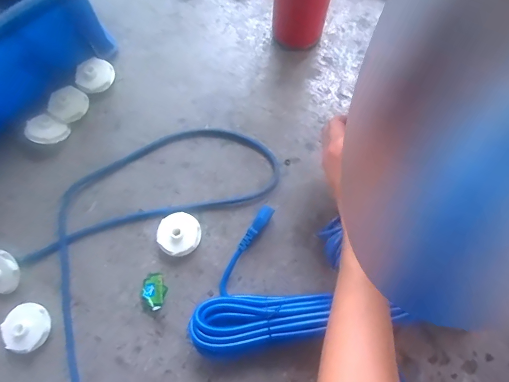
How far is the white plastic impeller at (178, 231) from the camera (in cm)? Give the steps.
Opposite edges: (179, 211), (179, 256)
True span ≈ 5.8 cm
Span in the image = 256 - 211 = 45 px
Focal length ≈ 380 px
Depth = focal length * true span / span in the image = 380 * 5.8 / 45 = 49.0 cm
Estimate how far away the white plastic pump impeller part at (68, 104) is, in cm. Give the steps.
Opposite edges: (47, 105), (89, 105)
True span ≈ 5.9 cm
Span in the image = 89 - 47 = 42 px
Depth = focal length * true span / span in the image = 380 * 5.9 / 42 = 53.4 cm
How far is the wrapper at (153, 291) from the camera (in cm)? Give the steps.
Opposite edges: (159, 273), (152, 310)
True span ≈ 4.7 cm
Span in the image = sqrt((159 - 152)^2 + (310 - 273)^2) = 38 px
Depth = focal length * true span / span in the image = 380 * 4.7 / 38 = 47.0 cm
